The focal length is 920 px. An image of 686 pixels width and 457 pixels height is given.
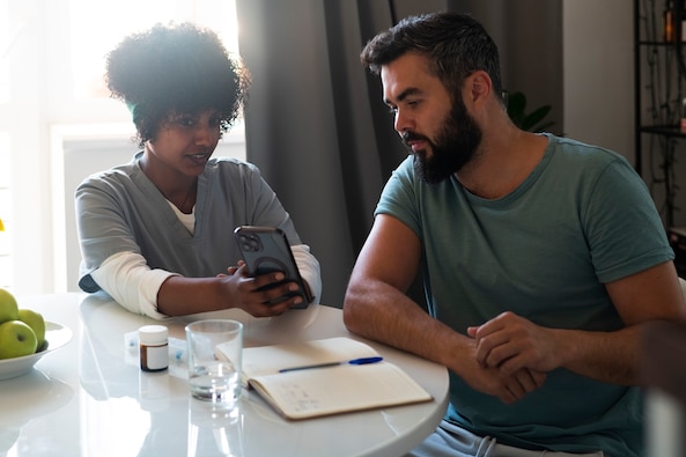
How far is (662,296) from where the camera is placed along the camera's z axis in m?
1.44

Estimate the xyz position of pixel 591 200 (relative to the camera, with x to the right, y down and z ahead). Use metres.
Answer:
(0.41, -0.05, 1.52)

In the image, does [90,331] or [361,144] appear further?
[361,144]

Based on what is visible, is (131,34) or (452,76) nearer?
(452,76)

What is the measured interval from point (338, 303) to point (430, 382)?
1.53m

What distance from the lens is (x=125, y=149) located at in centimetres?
281

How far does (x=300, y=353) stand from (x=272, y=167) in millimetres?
1377

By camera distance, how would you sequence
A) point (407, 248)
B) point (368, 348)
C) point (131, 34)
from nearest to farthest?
point (368, 348)
point (407, 248)
point (131, 34)

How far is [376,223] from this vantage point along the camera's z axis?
1712 millimetres

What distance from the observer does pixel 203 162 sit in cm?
188

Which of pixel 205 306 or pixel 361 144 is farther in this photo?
pixel 361 144

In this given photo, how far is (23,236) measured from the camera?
285 cm

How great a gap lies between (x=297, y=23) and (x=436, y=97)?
109 centimetres

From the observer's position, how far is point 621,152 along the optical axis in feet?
10.5

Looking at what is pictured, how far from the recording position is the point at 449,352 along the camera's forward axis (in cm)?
138

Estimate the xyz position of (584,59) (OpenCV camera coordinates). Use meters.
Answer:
(0.83, -0.58, 3.13)

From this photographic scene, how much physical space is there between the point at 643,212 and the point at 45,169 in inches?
77.1

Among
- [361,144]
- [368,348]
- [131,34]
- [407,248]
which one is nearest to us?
[368,348]

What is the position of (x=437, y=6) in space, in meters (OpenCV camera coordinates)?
(0.29, -0.68, 2.82)

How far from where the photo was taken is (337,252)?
2.81 meters

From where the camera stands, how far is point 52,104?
2890 millimetres

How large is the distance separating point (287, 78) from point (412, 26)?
1028mm

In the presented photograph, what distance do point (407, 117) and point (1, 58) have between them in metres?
1.64
